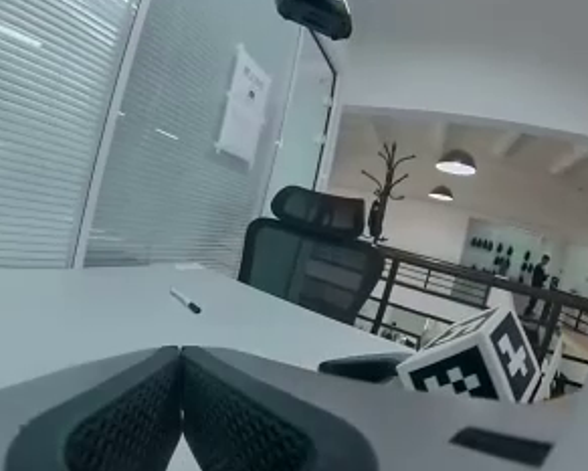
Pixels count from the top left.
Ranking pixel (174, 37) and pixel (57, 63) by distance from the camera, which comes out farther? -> pixel (174, 37)
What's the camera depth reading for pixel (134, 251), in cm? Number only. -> 89.9
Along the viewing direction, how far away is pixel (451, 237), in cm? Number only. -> 551.4
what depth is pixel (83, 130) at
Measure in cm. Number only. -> 62.0
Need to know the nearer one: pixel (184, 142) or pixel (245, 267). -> pixel (184, 142)
